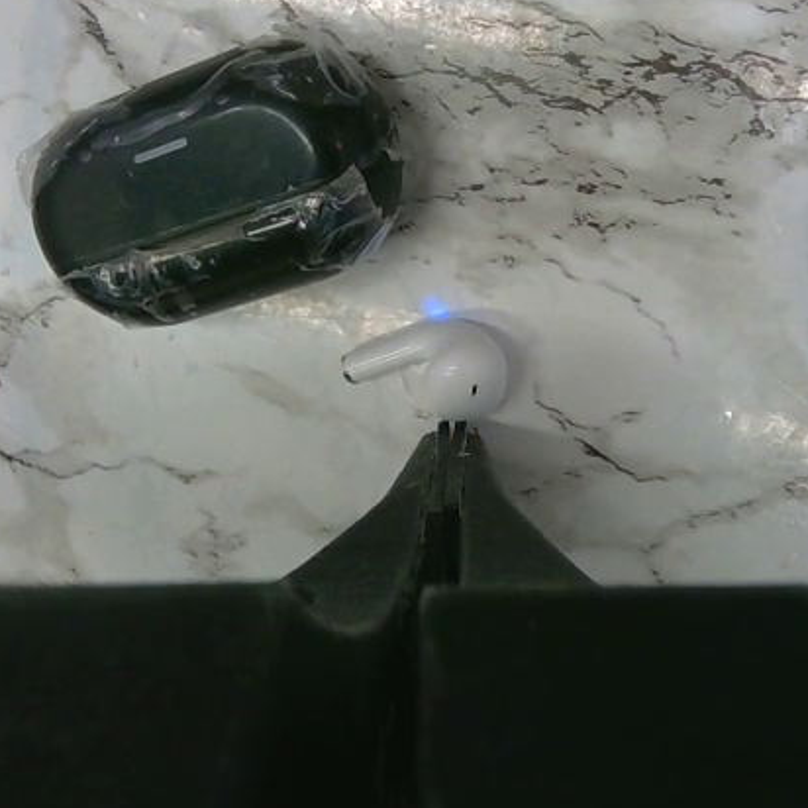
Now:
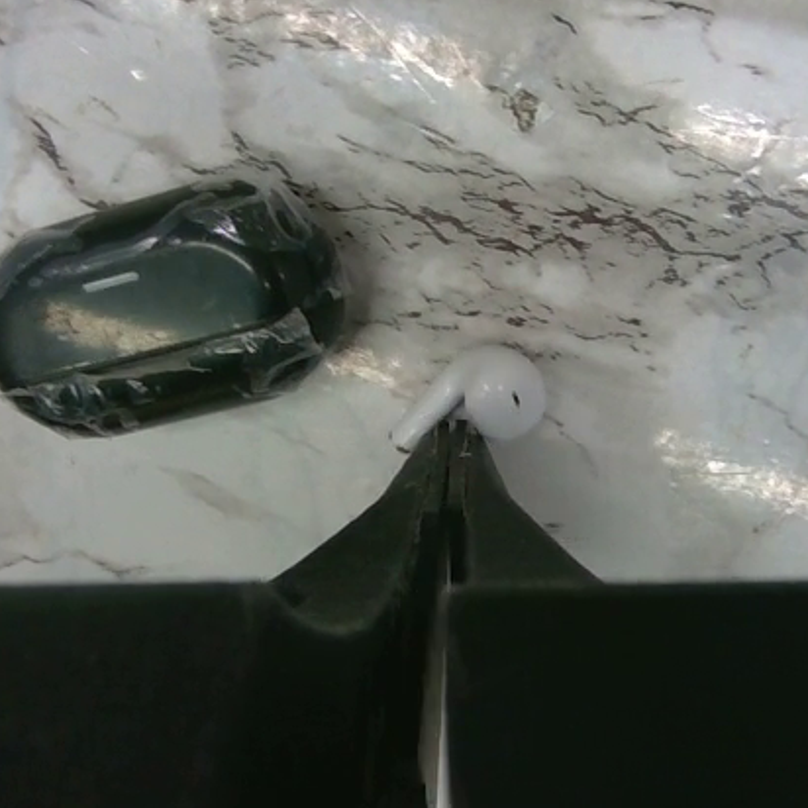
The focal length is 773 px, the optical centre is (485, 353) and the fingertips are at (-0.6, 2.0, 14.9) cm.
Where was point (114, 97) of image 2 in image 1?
out of view
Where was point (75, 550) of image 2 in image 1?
[143, 455]
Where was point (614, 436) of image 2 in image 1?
[697, 311]
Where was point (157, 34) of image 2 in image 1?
out of view
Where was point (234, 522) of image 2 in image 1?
[298, 421]
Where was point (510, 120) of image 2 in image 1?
out of view
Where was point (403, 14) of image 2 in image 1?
out of view
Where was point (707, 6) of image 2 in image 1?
out of view
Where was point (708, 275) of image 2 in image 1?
[800, 124]
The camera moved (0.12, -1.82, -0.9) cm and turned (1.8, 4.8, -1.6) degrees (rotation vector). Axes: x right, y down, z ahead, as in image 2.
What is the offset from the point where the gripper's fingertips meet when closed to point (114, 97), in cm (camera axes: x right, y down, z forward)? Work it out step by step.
Match in image 1: out of view, so can't triangulate
Estimated depth: about 14.3 cm
Right of the camera = (x - centre x) * depth / focal length = (114 - 485) * 14.3 / 773 = -6.9 cm
Down from the camera = (y - centre y) * depth / focal length = (97 - 353) * 14.3 / 773 = -4.7 cm
From the fingertips = (right, down, depth) - fingertips = (-6.9, -4.7, 14.3) - (-0.6, 2.0, 14.9) = (-6.3, -6.7, -0.6) cm
If I closed now, would that point be between the fingertips? no
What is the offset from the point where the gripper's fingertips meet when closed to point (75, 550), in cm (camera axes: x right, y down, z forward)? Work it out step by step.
Match in image 1: (143, 455)
Lens distortion: small
With the camera's turn undone = (143, 455) rotated by (-1.8, -4.8, 1.6) degrees = (57, 474)
Shift in y = 474 - 550 = -76 px
Pixels from centre = 474 - 353 = 121 px
Depth = (focal length * move down - pixels from centre * move ahead) / shift = (773 * (-1.82) - 121 * (-0.9)) / (-76) = (-1406.86 - (-108.9)) / (-76) = -1297.96 / (-76) = 17.1 cm
Right of the camera = (x - centre x) * depth / focal length = (75 - 485) * 17.1 / 773 = -9.1 cm
Down from the camera = (y - centre y) * depth / focal length = (550 - 353) * 17.1 / 773 = 4.4 cm
From the fingertips = (right, down, depth) - fingertips = (-9.1, 4.4, 17.1) - (-0.6, 2.0, 14.9) = (-8.5, 2.4, 2.2) cm
If I closed now, would that point be between the fingertips? no
